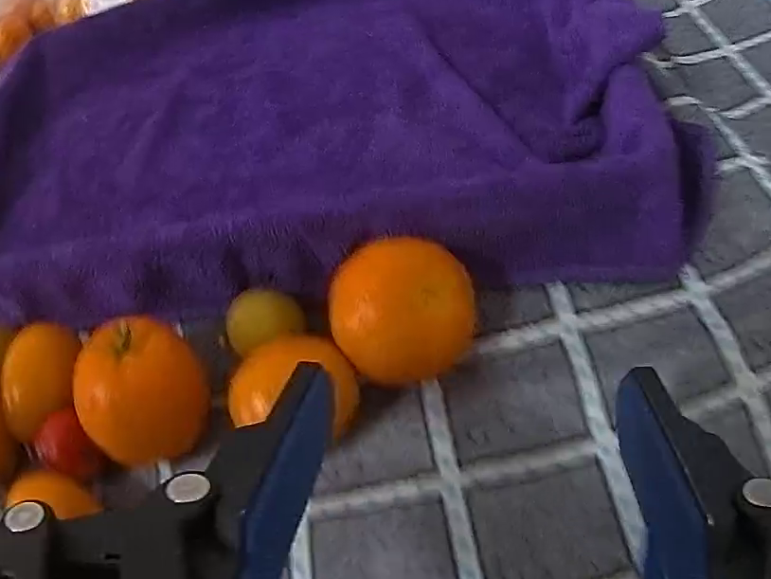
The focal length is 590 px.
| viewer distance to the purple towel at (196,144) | 0.236 m |
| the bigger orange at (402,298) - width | 0.038 m |
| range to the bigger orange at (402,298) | 0.145 m |
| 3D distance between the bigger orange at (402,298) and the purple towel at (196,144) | 0.148 m |
